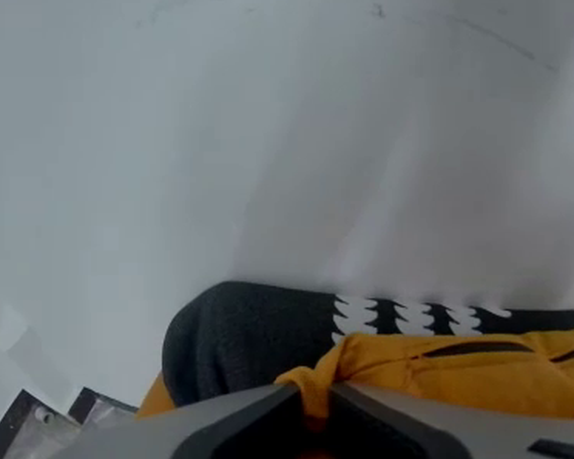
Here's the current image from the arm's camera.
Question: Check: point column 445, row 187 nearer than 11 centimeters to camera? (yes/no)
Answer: No

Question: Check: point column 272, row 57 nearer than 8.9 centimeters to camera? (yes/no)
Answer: No

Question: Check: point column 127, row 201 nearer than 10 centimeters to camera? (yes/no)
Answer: No

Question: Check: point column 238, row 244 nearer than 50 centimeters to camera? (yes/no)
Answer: Yes

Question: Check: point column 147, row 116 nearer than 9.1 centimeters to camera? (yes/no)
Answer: No

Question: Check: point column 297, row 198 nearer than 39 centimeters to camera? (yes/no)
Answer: Yes

